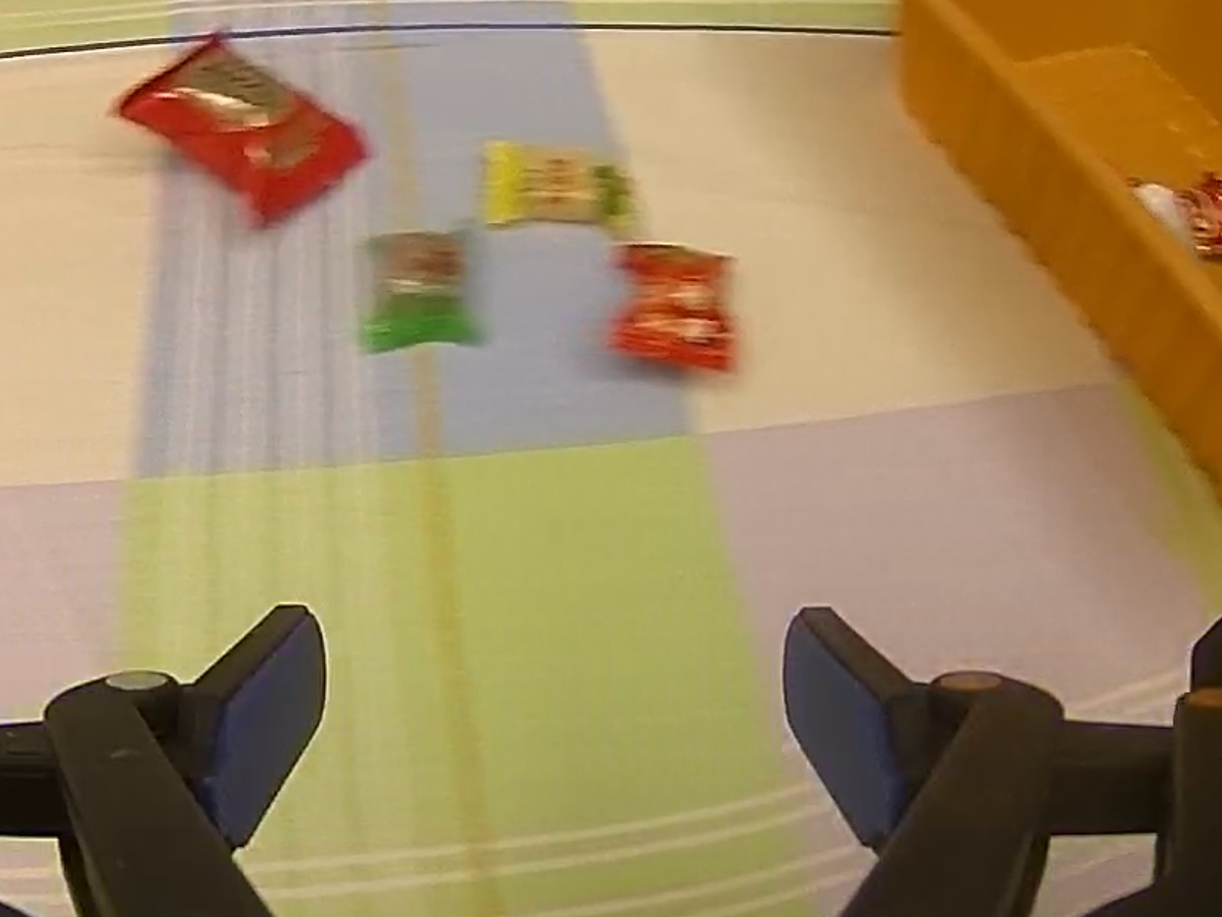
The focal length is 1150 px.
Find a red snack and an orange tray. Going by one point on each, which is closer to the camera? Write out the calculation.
Red snack: at (268, 139), depth ~ 31.7 cm
Orange tray: at (1083, 49), depth ~ 44.6 cm
Compare the depths: 31.7 < 44.6
Closer to the camera: red snack
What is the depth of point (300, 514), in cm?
27.3
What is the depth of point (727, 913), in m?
0.227
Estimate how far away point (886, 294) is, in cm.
34.5
